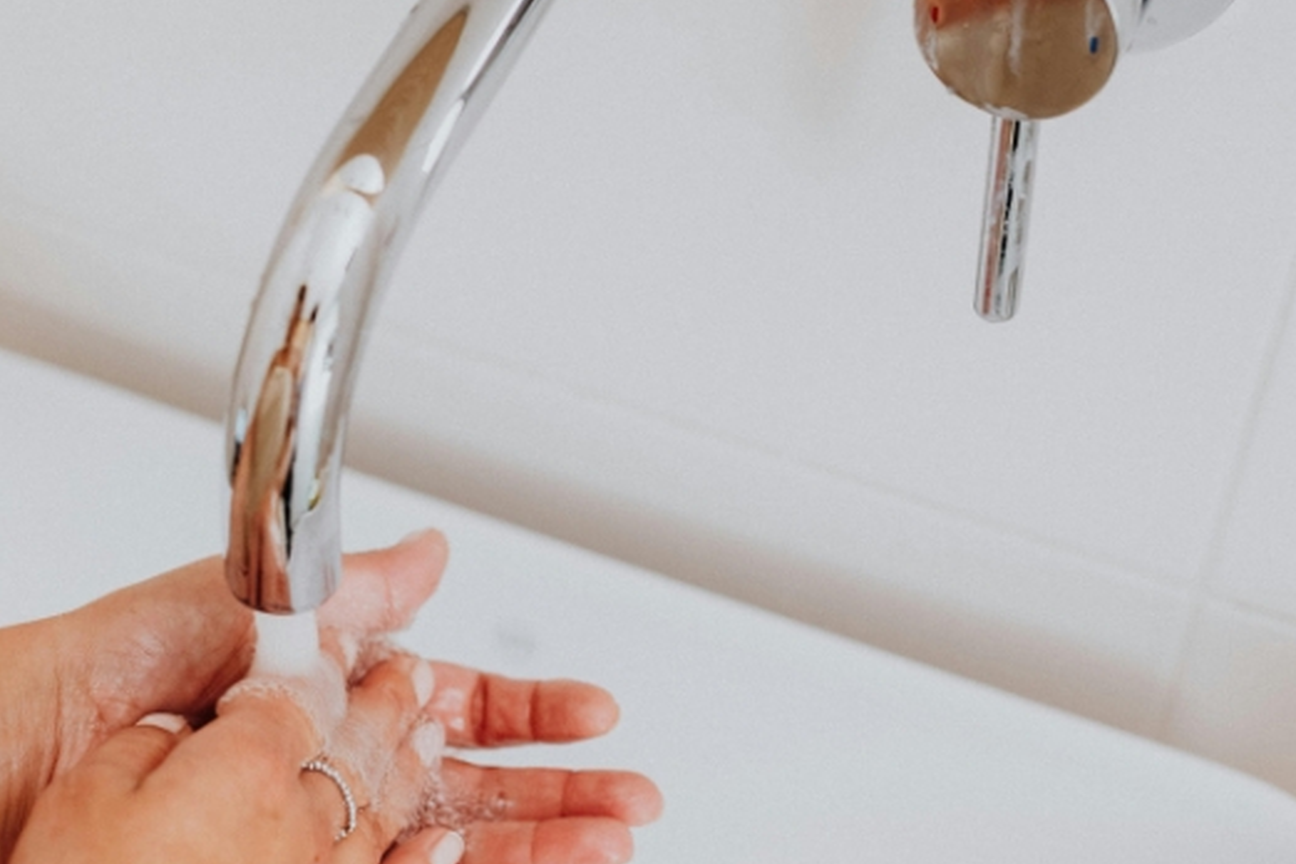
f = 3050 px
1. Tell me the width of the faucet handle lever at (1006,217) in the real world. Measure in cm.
0.9 centimetres
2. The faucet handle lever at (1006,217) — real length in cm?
4.5 centimetres
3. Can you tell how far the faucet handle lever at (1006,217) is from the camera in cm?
67.0 centimetres
